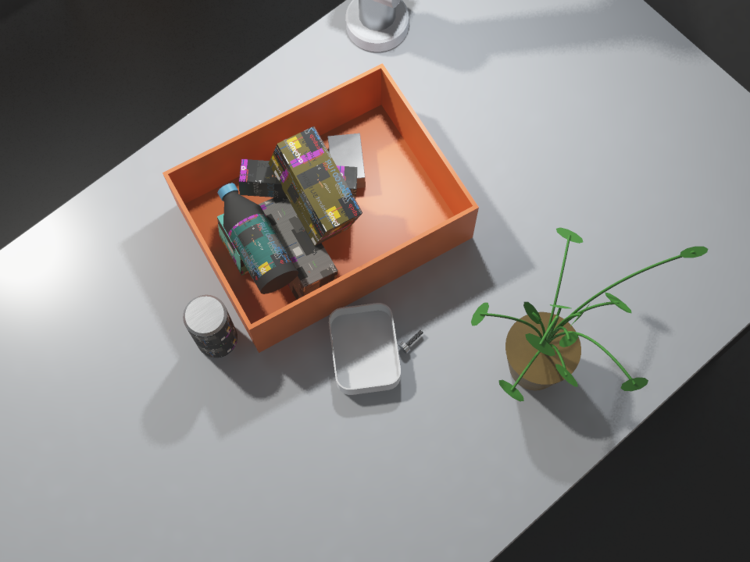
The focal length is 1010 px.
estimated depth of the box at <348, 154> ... 5.5 feet.
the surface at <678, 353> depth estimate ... 5.2 feet.
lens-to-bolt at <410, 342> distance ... 5.2 feet.
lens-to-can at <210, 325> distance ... 4.9 feet.
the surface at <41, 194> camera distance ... 8.9 feet.
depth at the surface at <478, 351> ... 5.3 feet.
